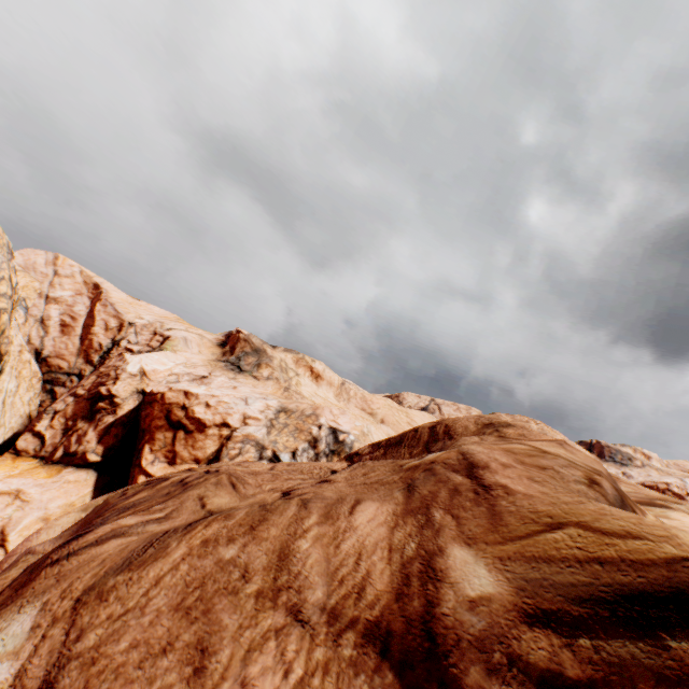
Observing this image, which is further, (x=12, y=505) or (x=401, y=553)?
(x=12, y=505)

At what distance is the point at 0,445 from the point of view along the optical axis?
88.7ft

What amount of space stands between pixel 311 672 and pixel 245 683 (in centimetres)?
77

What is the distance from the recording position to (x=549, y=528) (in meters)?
5.22

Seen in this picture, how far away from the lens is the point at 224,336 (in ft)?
138

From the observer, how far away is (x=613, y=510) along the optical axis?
5.32 metres

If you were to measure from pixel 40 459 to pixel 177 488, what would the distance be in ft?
78.6

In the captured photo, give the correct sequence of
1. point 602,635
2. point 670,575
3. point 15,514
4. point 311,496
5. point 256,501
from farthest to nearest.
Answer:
point 15,514
point 256,501
point 311,496
point 670,575
point 602,635

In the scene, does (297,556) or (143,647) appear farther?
(297,556)

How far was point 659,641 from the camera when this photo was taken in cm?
380

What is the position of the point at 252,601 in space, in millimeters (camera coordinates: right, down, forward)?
(-1248, 3482, 4672)

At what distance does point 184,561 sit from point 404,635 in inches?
128

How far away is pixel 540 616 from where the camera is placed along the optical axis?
13.7ft

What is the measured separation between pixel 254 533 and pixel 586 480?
6.94 m

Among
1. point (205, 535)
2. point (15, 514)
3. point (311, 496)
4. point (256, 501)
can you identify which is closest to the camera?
point (205, 535)

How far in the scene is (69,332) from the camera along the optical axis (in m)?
35.1

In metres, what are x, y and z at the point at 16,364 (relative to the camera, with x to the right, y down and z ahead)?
(-27.64, 1.68, 29.05)

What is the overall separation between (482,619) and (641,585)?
205 cm

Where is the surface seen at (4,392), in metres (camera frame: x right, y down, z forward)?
(-27.05, 3.82, 27.44)

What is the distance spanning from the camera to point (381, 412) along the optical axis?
43156mm

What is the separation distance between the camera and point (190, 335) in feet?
123

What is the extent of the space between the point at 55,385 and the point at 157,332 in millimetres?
10293

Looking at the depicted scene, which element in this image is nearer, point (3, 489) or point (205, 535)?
point (205, 535)
